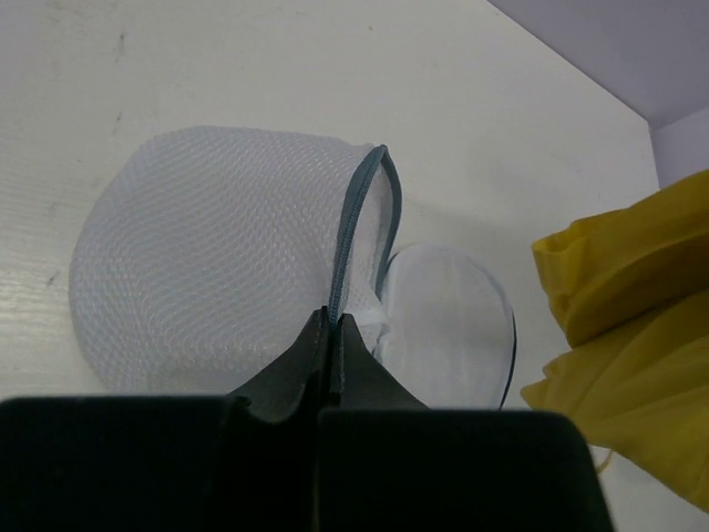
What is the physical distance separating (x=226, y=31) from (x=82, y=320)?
0.752 ft

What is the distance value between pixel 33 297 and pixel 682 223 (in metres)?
0.296

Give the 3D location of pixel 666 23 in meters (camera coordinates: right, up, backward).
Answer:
(0.407, 0.318, -0.558)

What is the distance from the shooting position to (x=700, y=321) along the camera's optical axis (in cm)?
16.6

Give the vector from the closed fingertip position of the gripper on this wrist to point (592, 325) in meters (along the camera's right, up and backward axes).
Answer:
(0.116, -0.008, -0.049)

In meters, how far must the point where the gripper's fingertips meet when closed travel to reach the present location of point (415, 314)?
0.224

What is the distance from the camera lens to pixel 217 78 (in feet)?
1.013

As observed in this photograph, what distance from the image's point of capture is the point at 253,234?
0.898 feet

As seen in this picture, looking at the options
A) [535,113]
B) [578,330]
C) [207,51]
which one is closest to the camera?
[578,330]

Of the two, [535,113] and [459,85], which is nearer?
[459,85]

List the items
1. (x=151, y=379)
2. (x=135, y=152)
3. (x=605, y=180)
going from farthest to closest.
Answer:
(x=605, y=180) > (x=135, y=152) > (x=151, y=379)

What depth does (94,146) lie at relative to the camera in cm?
25.4

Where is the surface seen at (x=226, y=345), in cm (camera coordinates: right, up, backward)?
(-7.4, -4.5, -25.3)

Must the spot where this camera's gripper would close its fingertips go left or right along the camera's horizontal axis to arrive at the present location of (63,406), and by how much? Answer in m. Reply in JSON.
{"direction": "left", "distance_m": 0.017}

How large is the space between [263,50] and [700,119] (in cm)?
78.4

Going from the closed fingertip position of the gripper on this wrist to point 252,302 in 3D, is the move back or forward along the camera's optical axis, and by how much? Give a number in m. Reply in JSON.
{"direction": "forward", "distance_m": 0.114}

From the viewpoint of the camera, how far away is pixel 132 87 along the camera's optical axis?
0.898 feet

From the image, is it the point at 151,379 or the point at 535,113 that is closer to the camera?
the point at 151,379

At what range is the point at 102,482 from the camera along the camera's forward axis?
30 mm

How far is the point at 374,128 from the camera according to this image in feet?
1.261

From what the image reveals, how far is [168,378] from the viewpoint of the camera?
242mm

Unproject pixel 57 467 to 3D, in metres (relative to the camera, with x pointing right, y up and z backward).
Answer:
(-0.021, -0.014, -0.031)

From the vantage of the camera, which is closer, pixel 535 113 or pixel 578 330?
pixel 578 330

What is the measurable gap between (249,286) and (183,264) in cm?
4.1

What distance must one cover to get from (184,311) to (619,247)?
222 mm

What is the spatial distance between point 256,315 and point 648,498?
1.748 ft

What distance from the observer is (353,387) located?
83 millimetres
